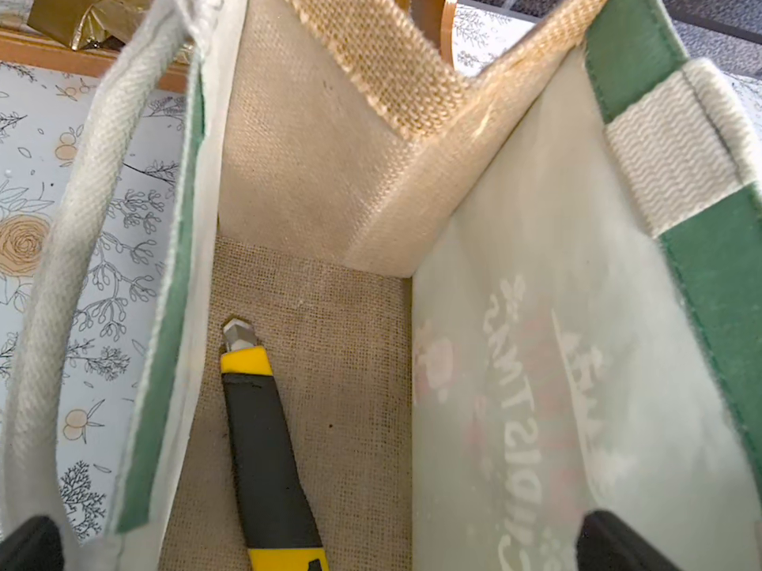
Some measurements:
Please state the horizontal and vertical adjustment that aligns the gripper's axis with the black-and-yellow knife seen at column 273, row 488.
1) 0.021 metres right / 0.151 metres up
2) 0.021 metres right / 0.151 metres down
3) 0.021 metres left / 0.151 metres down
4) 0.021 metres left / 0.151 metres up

3

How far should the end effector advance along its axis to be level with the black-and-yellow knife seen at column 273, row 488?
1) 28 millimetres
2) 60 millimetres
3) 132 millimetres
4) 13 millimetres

3

